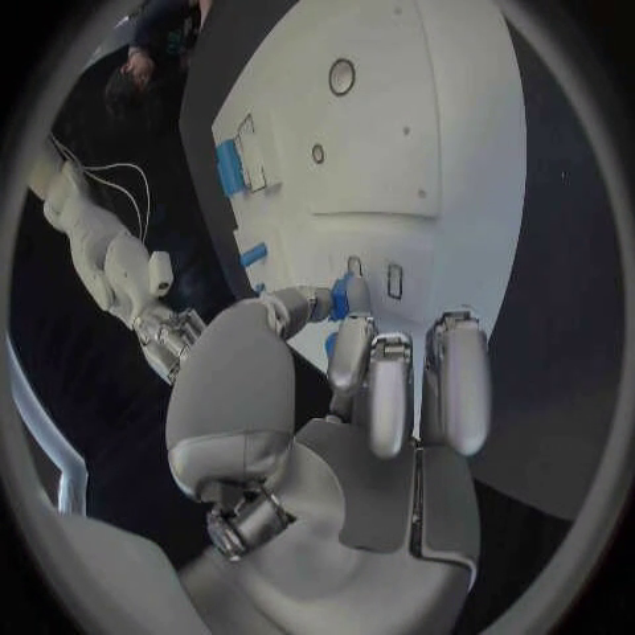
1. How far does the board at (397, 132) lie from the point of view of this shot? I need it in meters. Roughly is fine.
About 0.08 m
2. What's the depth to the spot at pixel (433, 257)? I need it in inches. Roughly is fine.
About 4 in
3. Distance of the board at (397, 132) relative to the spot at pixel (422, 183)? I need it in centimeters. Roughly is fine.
About 3 cm
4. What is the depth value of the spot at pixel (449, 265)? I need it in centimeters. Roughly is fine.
About 10 cm
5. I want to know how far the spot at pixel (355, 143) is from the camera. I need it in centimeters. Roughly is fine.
About 10 cm
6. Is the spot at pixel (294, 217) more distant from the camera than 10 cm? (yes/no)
Yes
